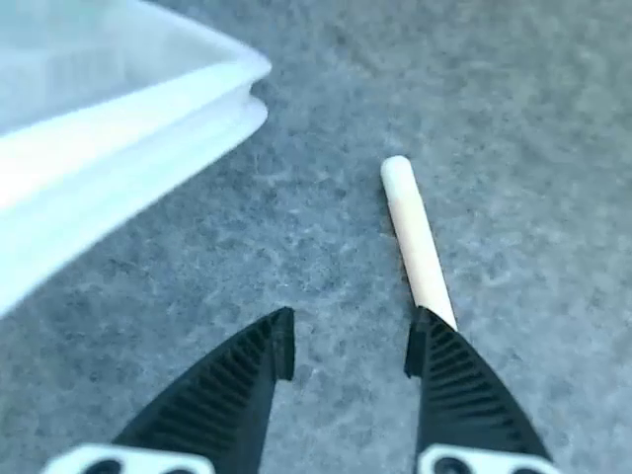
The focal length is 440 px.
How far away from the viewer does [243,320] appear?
16.7cm

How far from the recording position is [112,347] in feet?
0.550

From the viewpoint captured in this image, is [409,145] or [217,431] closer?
[217,431]

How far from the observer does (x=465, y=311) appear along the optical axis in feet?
0.551

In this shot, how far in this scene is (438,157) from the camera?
6.65 inches

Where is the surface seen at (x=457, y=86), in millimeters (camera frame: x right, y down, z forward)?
(49, -57, 170)

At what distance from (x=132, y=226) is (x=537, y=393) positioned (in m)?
0.164

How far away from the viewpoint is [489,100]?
17.0cm

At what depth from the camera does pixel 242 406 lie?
91mm

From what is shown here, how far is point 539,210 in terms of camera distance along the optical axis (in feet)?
0.554

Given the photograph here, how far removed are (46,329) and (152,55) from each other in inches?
4.36

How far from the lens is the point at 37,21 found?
0.171 meters

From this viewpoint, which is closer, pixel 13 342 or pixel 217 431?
pixel 217 431

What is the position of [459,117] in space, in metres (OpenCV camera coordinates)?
(0.050, -0.046, 0.169)

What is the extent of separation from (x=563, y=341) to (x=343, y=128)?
0.115 metres

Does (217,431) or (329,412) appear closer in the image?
(217,431)

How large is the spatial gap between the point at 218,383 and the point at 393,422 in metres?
0.094

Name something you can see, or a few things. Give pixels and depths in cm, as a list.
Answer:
- white stick (415,238): 16.0 cm
